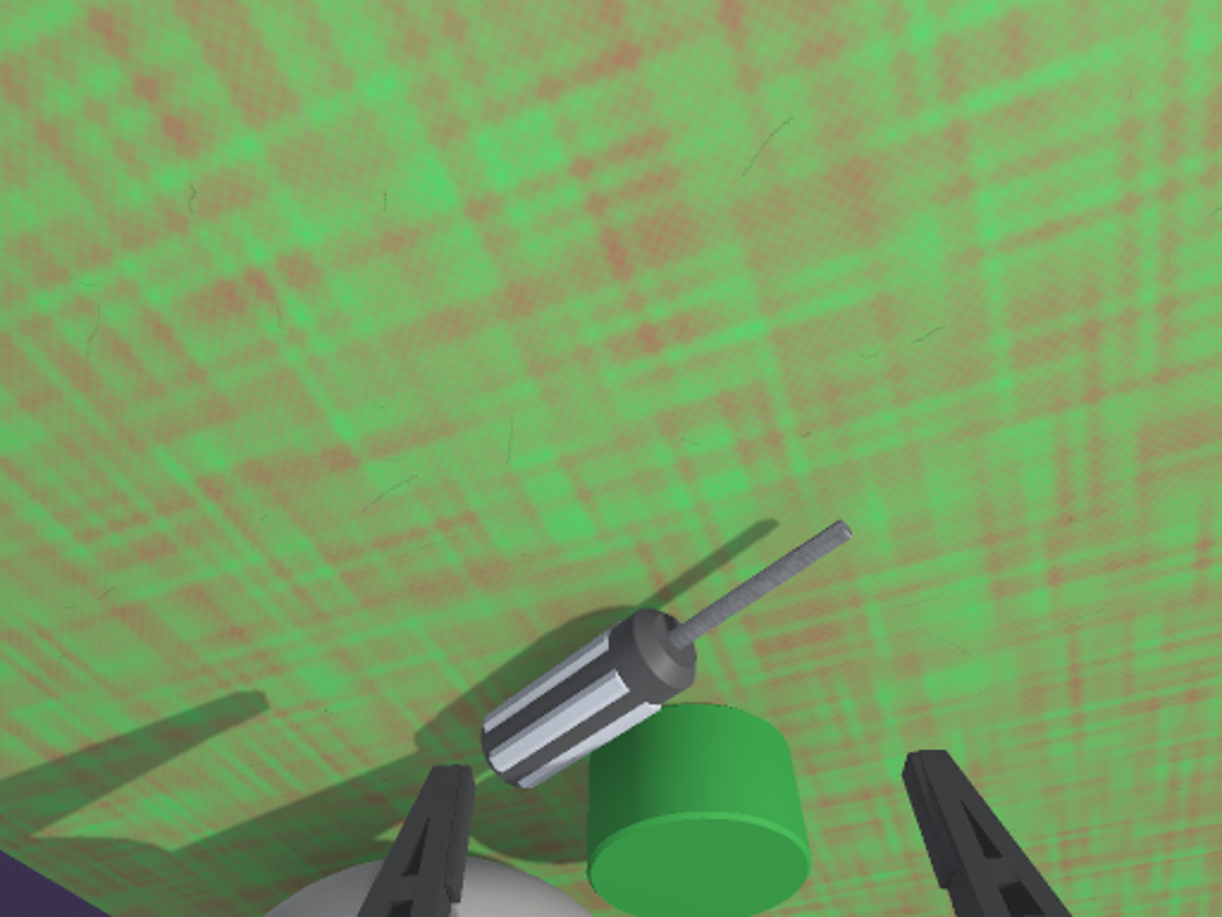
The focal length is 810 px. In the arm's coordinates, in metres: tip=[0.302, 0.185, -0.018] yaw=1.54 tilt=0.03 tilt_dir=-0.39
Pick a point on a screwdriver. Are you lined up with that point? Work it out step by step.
Screwdriver: pixel (619, 677)
Going straight down, the gripper lands at: (671, 575)
Error right in the picture ~ -0.011 m
Error up in the picture ~ -0.010 m
Picture right, in the arm's axes = (cos(yaw), sin(yaw)) = (cos(1.54), sin(1.54)) = (0.031, 1.000)
Picture up, in the arm's axes = (-sin(yaw), cos(yaw)) = (-1.000, 0.031)
Move = error right * picture right + error up * picture up = -0.011 * (0.031, 1.000) + (-0.010) * (-1.000, 0.031) = (0.010, -0.011) m
New position = tip + move = (0.302, 0.185) + (0.010, -0.011) = (0.312, 0.174) m
Distance to move = sqrt(0.010**2 + (-0.011)**2) = 0.015 m
Lined up (within 0.02 m)? 0.015 < 0.02, so yes
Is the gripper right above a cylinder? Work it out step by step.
Cylinder: pixel (695, 815)
Going straight down, the gripper lands at: (671, 575)
Error right in the picture ~ 0.004 m
Error up in the picture ~ -0.042 m
Picture right, in the arm's axes = (cos(yaw), sin(yaw)) = (cos(1.54), sin(1.54)) = (0.031, 1.000)
Picture up, in the arm's axes = (-sin(yaw), cos(yaw)) = (-1.000, 0.031)
Move = error right * picture right + error up * picture up = 0.004 * (0.031, 1.000) + (-0.042) * (-1.000, 0.031) = (0.042, 0.003) m
New position = tip + move = (0.302, 0.185) + (0.042, 0.003) = (0.344, 0.188) m
Distance to move = sqrt(0.042**2 + 0.003**2) = 0.042 m
Lined up (within 0.02 m)? 0.042 >= 0.02, so no
